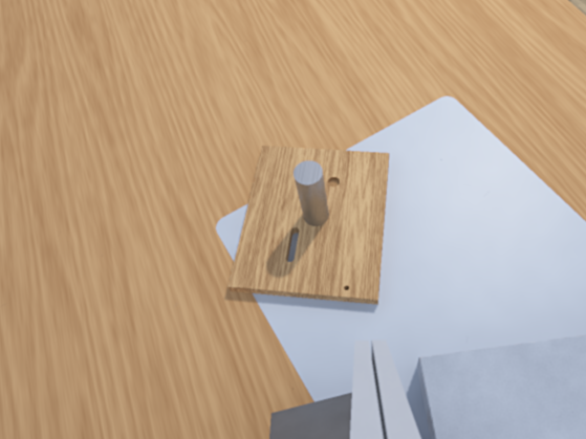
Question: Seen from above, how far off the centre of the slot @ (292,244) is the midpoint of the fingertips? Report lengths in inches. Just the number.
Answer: 7

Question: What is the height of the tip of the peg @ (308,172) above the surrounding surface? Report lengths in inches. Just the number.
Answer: 3

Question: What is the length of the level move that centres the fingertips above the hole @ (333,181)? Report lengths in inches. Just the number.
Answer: 9

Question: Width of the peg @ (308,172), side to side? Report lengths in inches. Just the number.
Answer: 1

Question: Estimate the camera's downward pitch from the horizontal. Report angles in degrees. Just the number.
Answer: 60

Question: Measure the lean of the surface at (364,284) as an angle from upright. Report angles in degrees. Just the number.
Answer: 90

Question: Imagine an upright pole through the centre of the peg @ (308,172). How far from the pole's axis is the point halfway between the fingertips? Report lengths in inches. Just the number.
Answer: 8

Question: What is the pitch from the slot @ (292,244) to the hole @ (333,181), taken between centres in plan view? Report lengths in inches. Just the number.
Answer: 3

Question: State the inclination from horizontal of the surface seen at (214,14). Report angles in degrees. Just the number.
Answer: 0

